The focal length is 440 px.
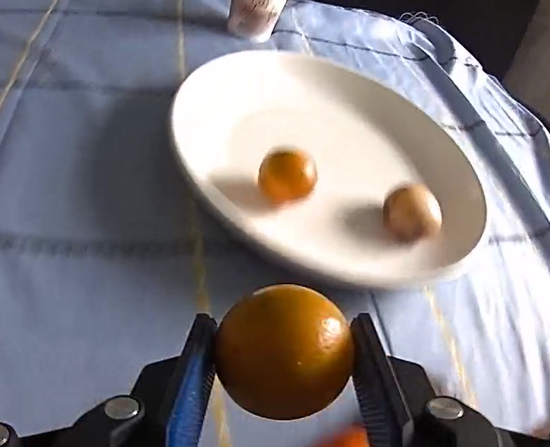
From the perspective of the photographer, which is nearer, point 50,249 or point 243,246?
point 50,249

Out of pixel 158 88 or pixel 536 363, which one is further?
pixel 158 88

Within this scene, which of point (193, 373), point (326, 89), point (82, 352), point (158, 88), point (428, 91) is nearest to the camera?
point (193, 373)

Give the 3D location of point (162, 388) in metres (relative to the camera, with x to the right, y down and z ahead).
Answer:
(-0.024, 0.035, 0.085)

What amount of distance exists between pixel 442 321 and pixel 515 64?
1.716 m

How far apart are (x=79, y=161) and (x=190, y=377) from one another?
0.234 metres

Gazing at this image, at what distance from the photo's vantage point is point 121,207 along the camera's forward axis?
0.865 feet

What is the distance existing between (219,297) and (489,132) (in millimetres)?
395

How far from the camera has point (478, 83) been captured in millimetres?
583

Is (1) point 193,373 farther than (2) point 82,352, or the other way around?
(2) point 82,352

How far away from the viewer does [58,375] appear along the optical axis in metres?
0.186

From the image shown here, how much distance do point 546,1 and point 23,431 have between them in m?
1.952

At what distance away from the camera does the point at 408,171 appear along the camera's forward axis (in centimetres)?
37.3

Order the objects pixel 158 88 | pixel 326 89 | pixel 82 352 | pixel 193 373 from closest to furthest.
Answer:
pixel 193 373 → pixel 82 352 → pixel 158 88 → pixel 326 89

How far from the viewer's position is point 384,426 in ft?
0.252

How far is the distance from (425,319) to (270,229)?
0.395ft

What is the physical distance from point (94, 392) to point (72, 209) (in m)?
0.118

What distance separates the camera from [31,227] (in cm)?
23.4

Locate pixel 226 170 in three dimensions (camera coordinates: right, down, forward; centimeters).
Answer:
(-3.4, -3.7, 30.1)

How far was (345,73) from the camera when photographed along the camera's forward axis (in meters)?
0.408

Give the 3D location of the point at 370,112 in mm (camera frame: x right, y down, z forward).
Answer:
(93, -108, 409)

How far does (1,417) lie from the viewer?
162 millimetres

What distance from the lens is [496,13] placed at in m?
1.339
